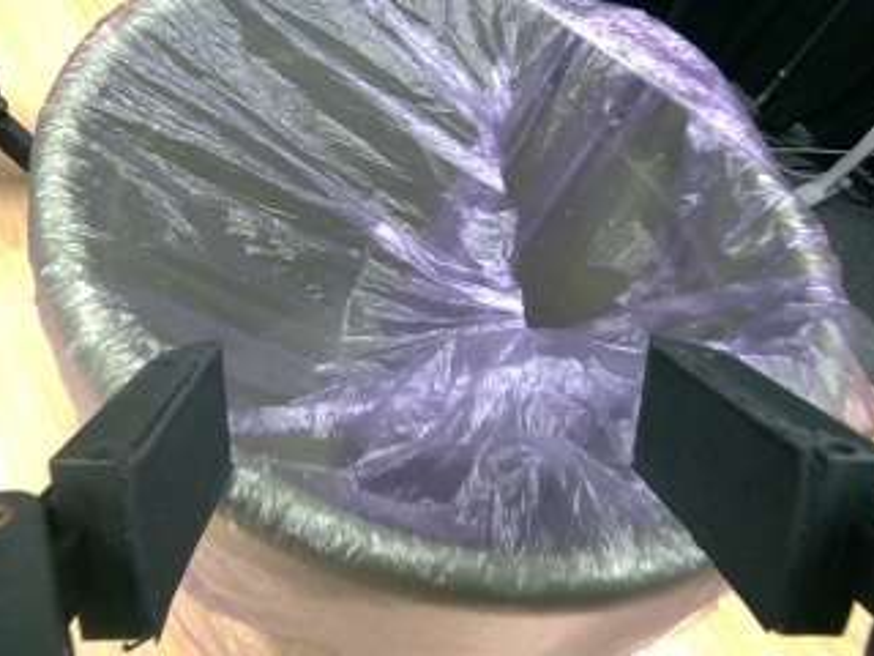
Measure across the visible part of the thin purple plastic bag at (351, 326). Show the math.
True span ~ 19.9 cm
Edges: (50, 326), (848, 326)
Span in the image = 848 - 50 = 798 px
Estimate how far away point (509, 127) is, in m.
0.23
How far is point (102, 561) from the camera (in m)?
0.06
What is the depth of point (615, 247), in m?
0.23
